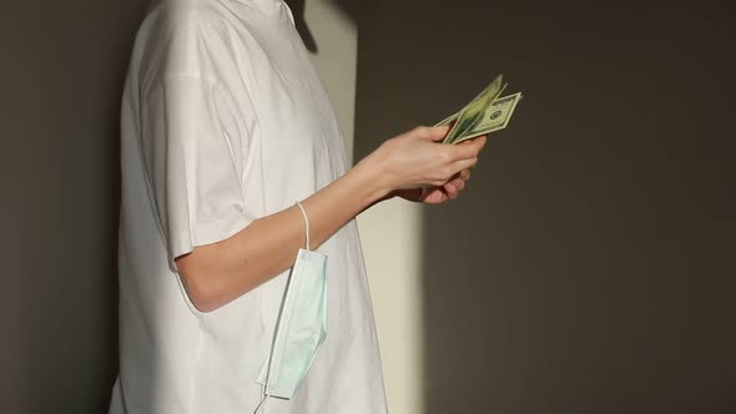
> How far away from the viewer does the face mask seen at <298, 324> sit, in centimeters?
About 149 centimetres.
